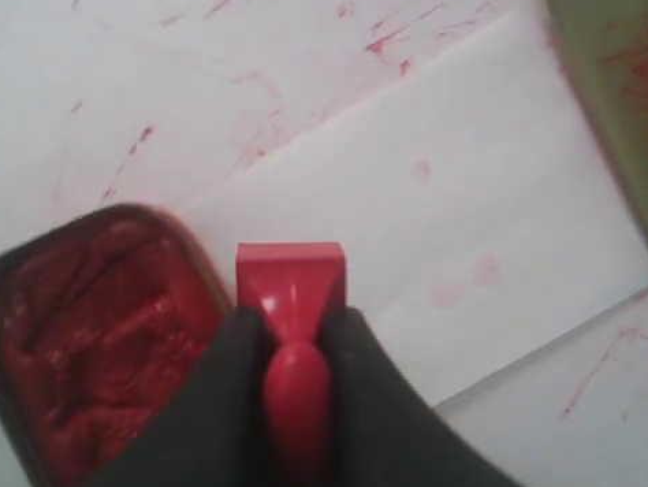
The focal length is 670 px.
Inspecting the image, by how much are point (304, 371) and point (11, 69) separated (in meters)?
0.206

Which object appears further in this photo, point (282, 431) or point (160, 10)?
point (160, 10)

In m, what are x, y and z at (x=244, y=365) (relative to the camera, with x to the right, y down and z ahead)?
(-0.011, 0.017, 0.095)

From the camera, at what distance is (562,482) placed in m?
0.245

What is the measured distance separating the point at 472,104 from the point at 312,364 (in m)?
0.166

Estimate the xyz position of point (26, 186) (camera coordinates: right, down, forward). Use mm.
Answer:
(-111, -21, 247)

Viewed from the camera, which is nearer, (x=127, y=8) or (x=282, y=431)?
(x=282, y=431)

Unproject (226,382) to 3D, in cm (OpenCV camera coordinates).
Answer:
(-1.3, 1.9, 9.1)

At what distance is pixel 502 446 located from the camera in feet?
0.802

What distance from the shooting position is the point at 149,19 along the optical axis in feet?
0.800

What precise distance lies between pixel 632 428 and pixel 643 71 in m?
0.124

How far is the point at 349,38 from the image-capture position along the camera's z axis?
0.795ft

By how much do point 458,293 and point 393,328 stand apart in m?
0.026

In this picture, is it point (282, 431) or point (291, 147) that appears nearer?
point (282, 431)

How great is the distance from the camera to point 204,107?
0.799 ft

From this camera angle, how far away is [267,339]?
0.110 meters

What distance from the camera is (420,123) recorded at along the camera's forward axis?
0.242 m

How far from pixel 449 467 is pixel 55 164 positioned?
8.38 inches

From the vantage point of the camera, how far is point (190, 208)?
0.801 feet

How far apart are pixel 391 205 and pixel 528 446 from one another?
96mm

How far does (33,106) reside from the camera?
0.809 ft
